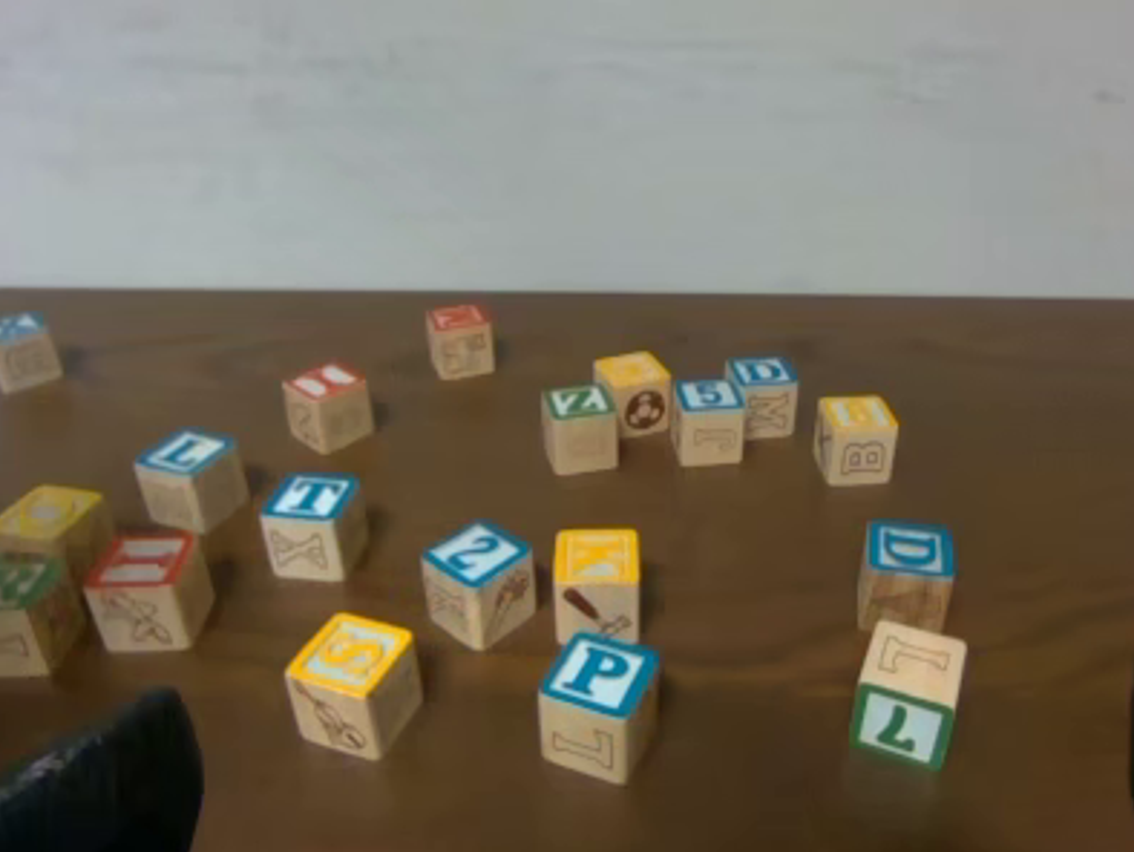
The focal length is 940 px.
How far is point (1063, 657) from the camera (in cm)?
34.8
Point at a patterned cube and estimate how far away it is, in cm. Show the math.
Position in the image: (476, 568)
Opposite edges: (452, 535), (508, 632)
Apparent size = sqrt((508 - 452)^2 + (632 - 535)^2) = 112 px
Real size ≈ 4.1 cm
Depth = focal length * real size / apparent size = 940 * 4.1 / 112 = 34.4 cm
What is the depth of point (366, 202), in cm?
59.4
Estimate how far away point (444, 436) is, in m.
0.47
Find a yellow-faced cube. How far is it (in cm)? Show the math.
Position in the image: (853, 436)
Opposite edges: (856, 398), (856, 485)
Apparent size = 485 - 398 = 87 px
Real size ≈ 4.0 cm
Depth = focal length * real size / apparent size = 940 * 4.0 / 87 = 43.2 cm
